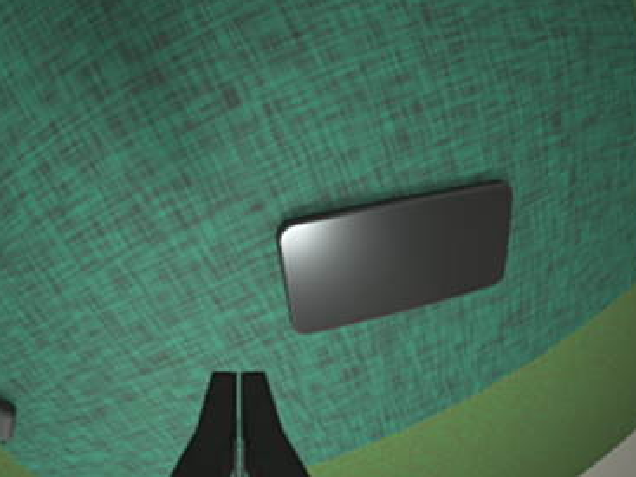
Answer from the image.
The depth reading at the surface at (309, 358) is 230 mm.
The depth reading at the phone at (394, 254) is 204 mm.
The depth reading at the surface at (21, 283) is 166 mm.
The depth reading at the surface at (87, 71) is 138 mm.
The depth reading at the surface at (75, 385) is 200 mm.
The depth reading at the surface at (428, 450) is 1789 mm.
